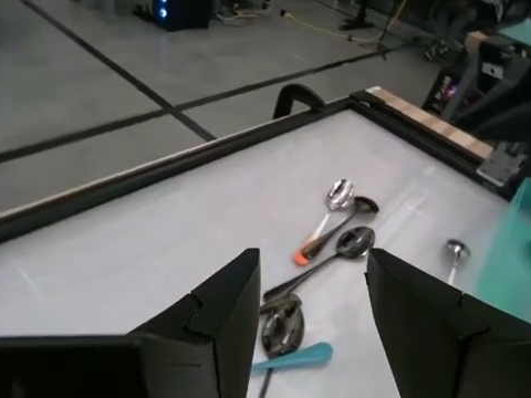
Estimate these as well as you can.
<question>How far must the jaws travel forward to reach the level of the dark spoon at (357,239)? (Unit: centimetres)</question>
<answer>about 30.8 centimetres</answer>
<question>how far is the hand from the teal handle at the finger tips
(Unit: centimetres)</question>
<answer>about 24.7 centimetres</answer>
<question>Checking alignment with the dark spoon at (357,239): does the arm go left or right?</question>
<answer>right</answer>
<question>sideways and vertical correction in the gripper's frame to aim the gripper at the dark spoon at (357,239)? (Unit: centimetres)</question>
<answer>right: 8.4 centimetres / down: 14.0 centimetres</answer>
